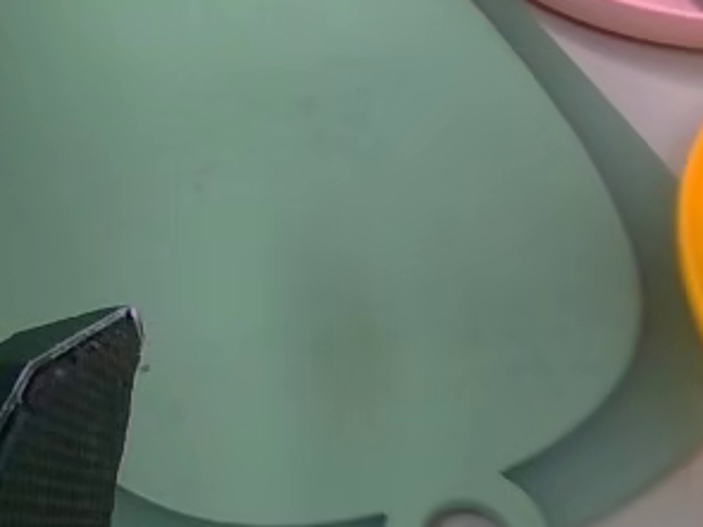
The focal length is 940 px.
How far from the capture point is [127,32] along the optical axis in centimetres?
30.5

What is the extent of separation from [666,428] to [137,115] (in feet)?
0.56

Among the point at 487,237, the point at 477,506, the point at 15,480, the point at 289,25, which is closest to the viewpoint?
the point at 15,480

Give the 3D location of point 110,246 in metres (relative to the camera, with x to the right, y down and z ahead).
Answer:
(-0.062, -0.004, 0.246)

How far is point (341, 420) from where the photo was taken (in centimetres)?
21.3

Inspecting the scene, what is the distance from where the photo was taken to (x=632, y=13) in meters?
0.29

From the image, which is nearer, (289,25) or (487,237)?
(487,237)

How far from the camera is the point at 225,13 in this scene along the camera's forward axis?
0.31 meters

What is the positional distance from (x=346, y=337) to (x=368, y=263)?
0.03 metres

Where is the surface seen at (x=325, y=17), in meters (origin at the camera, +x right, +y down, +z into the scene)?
(-0.009, -0.081, 0.314)

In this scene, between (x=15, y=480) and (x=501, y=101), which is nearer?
(x=15, y=480)

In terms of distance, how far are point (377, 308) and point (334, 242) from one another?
25mm

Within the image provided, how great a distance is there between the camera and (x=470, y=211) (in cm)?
25.8

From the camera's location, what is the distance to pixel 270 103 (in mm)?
285

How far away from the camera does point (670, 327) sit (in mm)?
232

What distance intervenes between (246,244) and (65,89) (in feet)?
0.28

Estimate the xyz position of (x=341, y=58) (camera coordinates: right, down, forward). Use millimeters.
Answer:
(-3, -65, 301)

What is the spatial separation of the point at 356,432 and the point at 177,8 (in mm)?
171

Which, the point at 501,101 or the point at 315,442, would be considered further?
the point at 501,101

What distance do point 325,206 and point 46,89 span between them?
0.315 feet

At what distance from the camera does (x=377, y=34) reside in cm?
30.8

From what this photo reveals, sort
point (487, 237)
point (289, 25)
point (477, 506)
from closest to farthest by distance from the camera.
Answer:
point (477, 506)
point (487, 237)
point (289, 25)

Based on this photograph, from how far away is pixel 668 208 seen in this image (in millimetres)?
259
